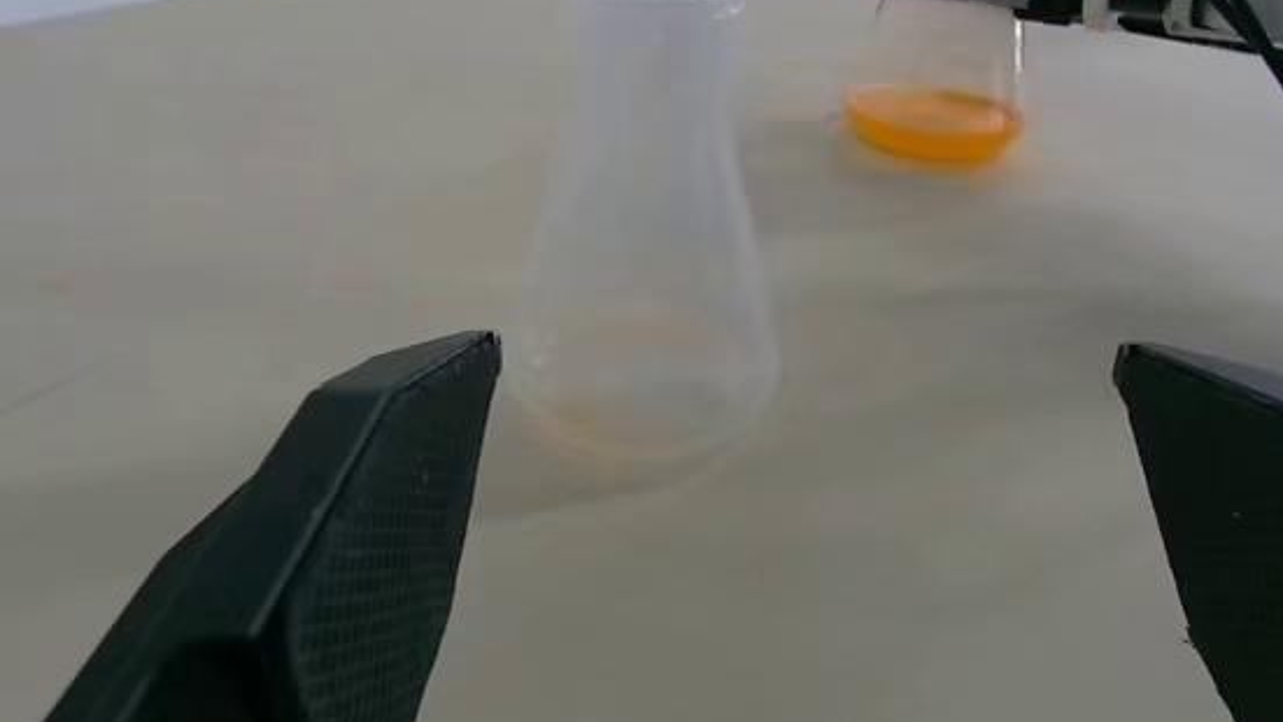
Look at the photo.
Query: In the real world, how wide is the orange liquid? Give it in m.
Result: Approx. 0.033 m.
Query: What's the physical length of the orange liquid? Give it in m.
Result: Approx. 0.081 m.
